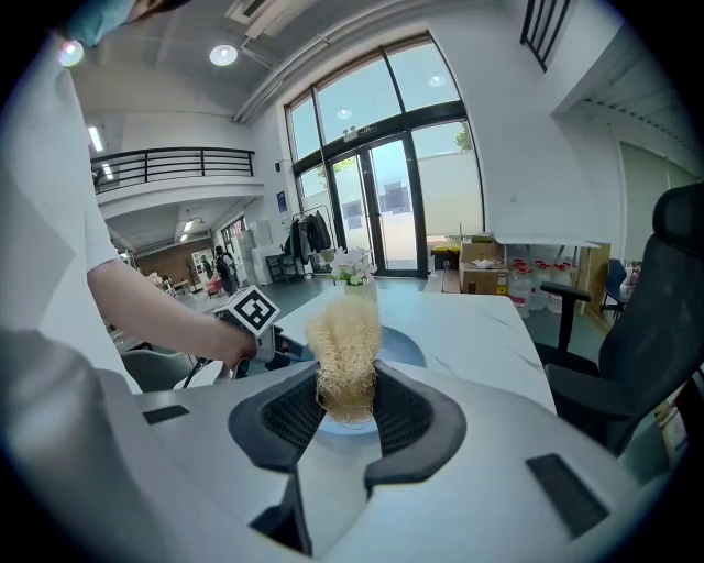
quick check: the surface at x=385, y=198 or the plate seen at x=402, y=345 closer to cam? plate seen at x=402, y=345
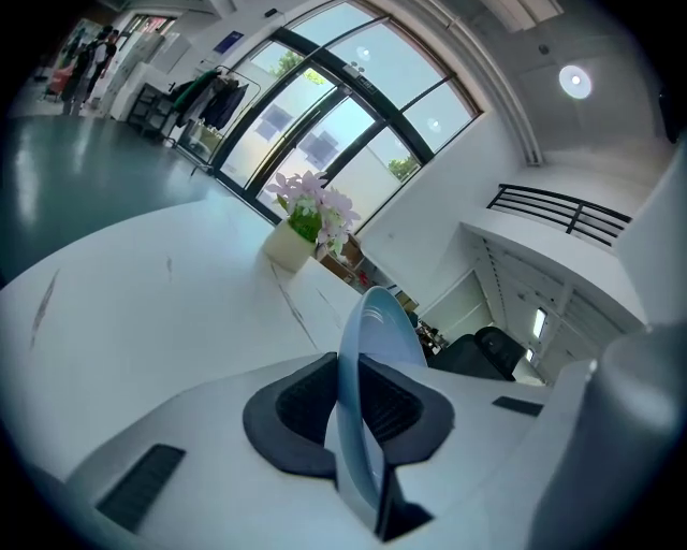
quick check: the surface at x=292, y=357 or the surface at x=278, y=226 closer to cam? surface at x=292, y=357
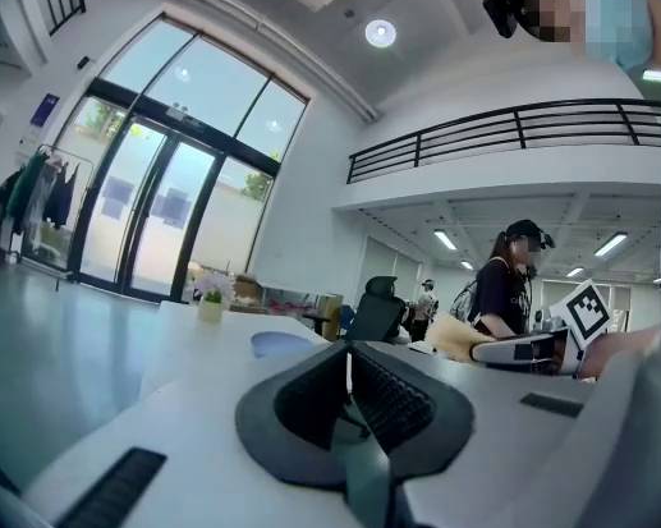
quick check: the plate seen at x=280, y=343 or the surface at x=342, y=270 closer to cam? plate seen at x=280, y=343
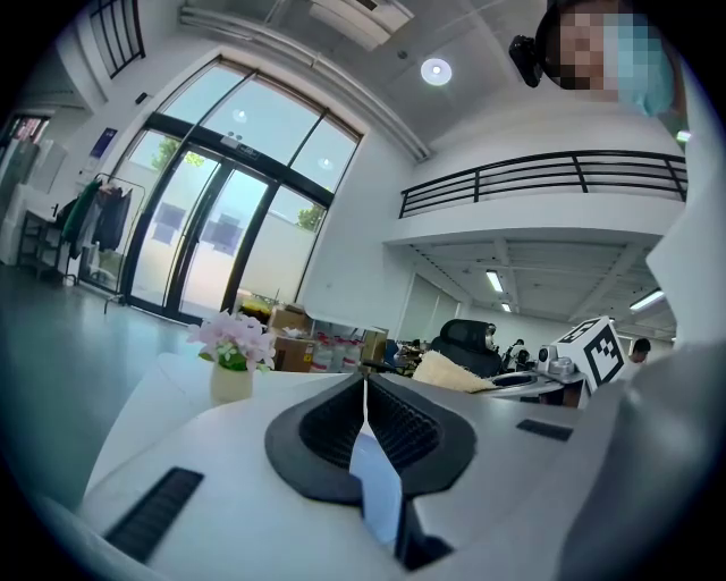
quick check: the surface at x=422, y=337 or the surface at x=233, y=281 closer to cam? surface at x=233, y=281
